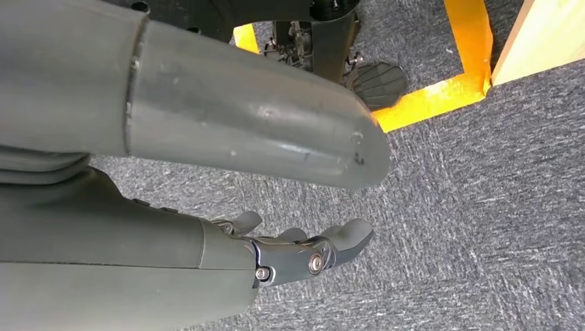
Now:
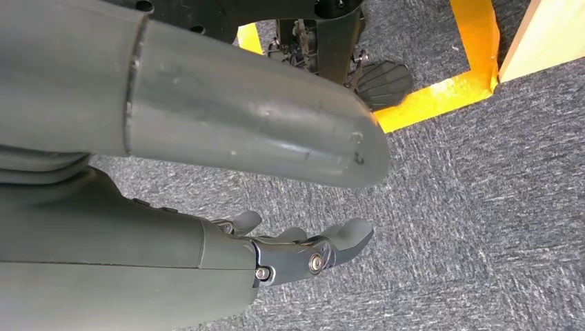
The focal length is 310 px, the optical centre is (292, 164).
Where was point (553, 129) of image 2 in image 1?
[544, 133]
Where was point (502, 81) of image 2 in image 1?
[495, 84]
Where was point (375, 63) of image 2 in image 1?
[370, 64]
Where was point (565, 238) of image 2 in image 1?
[553, 239]
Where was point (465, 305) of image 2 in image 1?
[456, 305]
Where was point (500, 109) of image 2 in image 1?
[492, 112]
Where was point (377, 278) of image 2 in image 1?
[370, 277]
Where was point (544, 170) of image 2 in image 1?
[534, 172]
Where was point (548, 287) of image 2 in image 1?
[537, 288]
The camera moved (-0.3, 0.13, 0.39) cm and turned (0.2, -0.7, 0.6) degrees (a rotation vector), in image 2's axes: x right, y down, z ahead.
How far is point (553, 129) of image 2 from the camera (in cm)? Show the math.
Match in image 1: (544, 133)
Lens distortion: small
Corrected for the turn = (544, 133) rotated by (-0.2, 0.7, -0.6) degrees = (550, 131)
Parallax in x = 550 - 553 = -3 px, too small to triangulate
Estimated depth: about 50.9 cm
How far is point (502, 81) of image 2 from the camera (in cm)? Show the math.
Match in image 1: (495, 84)
Lens distortion: small
Corrected for the turn = (495, 84) rotated by (-0.2, 0.7, -0.6) degrees = (499, 82)
Parallax in x = 499 - 502 = -3 px, too small to triangulate
Estimated depth: about 54.2 cm
